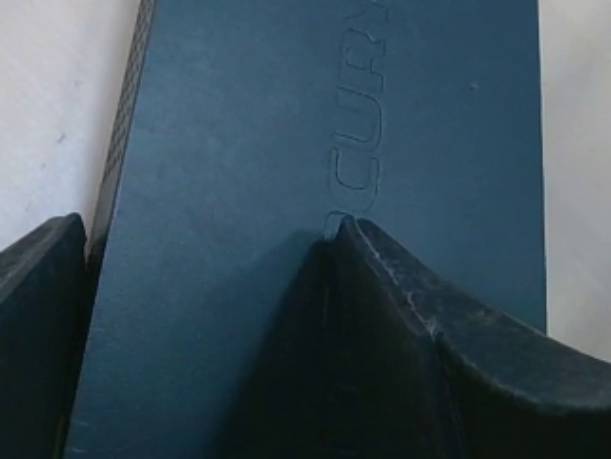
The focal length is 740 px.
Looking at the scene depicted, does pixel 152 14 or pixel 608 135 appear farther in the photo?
pixel 608 135

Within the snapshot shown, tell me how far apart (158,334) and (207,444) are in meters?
0.020

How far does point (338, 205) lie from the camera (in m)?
0.147

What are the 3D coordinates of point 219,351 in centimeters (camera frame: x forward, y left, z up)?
(13.0, 1.5, -2.1)

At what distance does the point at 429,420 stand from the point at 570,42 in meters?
0.181

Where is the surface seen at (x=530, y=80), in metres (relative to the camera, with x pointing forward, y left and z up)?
(0.177, -0.053, 0.035)

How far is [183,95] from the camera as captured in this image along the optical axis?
0.453ft

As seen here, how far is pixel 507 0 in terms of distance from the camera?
0.591ft

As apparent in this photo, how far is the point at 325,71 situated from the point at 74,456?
0.087 meters

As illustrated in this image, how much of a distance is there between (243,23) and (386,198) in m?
0.046

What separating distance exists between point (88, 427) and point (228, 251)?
0.038 meters

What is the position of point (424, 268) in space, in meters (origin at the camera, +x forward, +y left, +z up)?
(0.114, -0.018, -0.006)

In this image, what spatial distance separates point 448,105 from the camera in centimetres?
16.4

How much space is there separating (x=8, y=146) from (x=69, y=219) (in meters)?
0.026

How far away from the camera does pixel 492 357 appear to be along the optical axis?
81 millimetres

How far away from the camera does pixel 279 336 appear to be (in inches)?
5.34

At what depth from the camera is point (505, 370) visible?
0.248 feet

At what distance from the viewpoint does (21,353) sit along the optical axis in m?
0.106

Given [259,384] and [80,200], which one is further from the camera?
[80,200]

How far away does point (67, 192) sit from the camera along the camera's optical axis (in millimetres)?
156

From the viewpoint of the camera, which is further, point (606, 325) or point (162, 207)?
point (606, 325)

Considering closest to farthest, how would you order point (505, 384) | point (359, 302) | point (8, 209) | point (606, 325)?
point (505, 384) → point (359, 302) → point (8, 209) → point (606, 325)

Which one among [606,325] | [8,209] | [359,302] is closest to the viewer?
[359,302]
